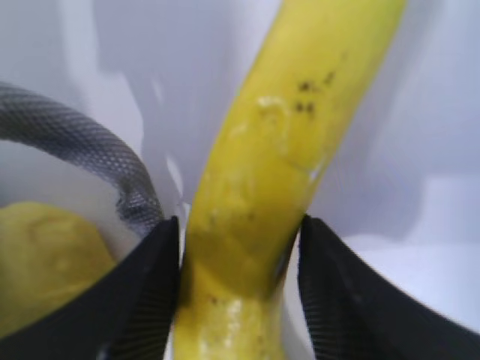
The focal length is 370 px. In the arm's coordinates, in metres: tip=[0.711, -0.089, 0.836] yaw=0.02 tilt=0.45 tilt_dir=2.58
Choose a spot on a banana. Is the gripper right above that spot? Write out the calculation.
Banana: at (309, 79)
Spot straight below the gripper: (238, 243)
Gap right in the image: about 0.023 m
Gap up in the image: about 0.052 m
Image right, in the arm's axes = (cos(yaw), sin(yaw)) = (cos(0.02), sin(0.02)) = (1.000, 0.020)
Image up, in the arm's axes = (-sin(yaw), cos(yaw)) = (-0.020, 1.000)
Move = gap right * image right + gap up * image up = 0.023 * (1.000, 0.020) + 0.052 * (-0.020, 1.000) = (0.022, 0.052) m
New position = tip + move = (0.711, -0.089) + (0.022, 0.052) = (0.733, -0.037) m
Distance to move = sqrt(0.022^2 + 0.052^2) = 0.056 m
Lined up (within 0.02 m)? 0.056 >= 0.02, so no
